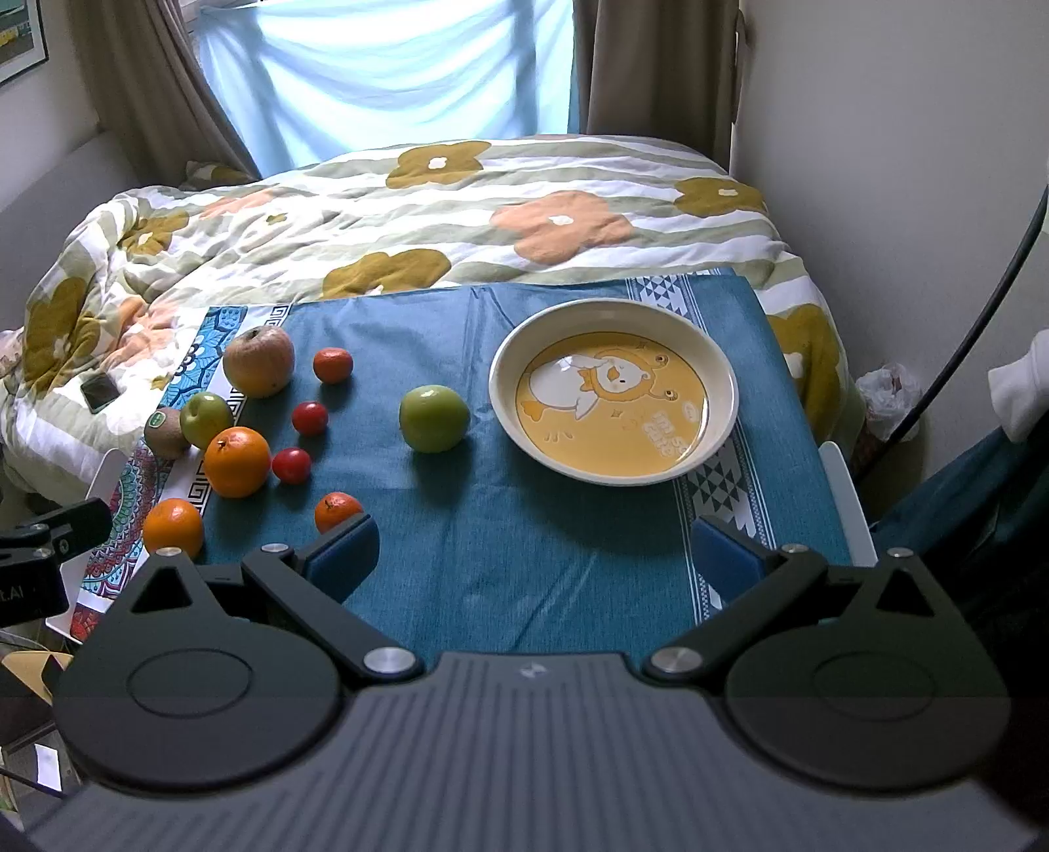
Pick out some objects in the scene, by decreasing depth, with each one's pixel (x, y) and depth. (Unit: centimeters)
- brown curtain: [665, 69], 122.1 cm
- floral striped blanket: [119, 314], 81.6 cm
- white plastic bag: [890, 392], 73.5 cm
- small red tomato: [331, 365], 42.0 cm
- yellow cartoon basin: [616, 392], 40.8 cm
- pale red apple: [259, 362], 39.4 cm
- small red tomato: [309, 419], 38.5 cm
- brown kiwi: [163, 436], 36.2 cm
- green apple: [205, 415], 36.1 cm
- green apple: [433, 418], 35.4 cm
- small red tomato: [292, 466], 35.3 cm
- orange fruit: [237, 461], 33.1 cm
- blue tablecloth: [485, 547], 32.6 cm
- orange fruit: [334, 508], 31.8 cm
- orange fruit: [173, 522], 29.3 cm

